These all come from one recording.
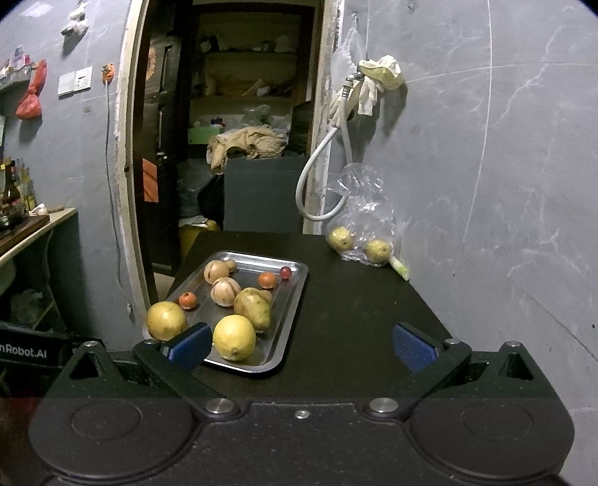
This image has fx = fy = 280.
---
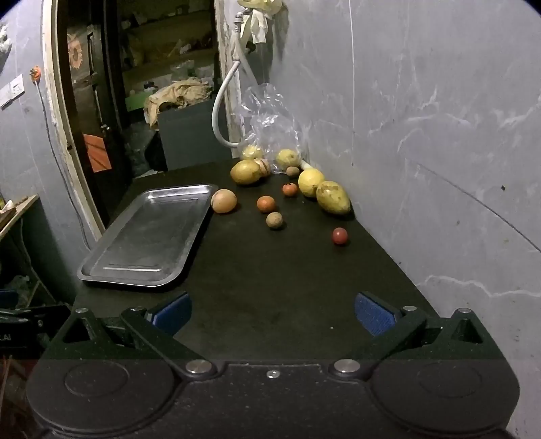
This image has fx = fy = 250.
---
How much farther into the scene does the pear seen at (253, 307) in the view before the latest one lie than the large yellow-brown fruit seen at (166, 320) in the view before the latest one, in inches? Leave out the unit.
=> 2
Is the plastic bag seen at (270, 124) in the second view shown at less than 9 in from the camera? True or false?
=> false
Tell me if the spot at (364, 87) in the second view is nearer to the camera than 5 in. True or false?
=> false
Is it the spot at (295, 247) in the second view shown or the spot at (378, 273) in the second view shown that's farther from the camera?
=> spot at (295, 247) in the second view shown
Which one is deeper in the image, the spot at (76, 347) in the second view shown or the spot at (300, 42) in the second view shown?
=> spot at (300, 42) in the second view shown
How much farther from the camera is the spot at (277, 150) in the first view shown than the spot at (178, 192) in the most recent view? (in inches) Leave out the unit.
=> 41
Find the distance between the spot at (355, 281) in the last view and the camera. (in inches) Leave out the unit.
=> 12
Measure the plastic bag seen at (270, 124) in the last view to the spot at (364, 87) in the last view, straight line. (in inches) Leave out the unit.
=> 11
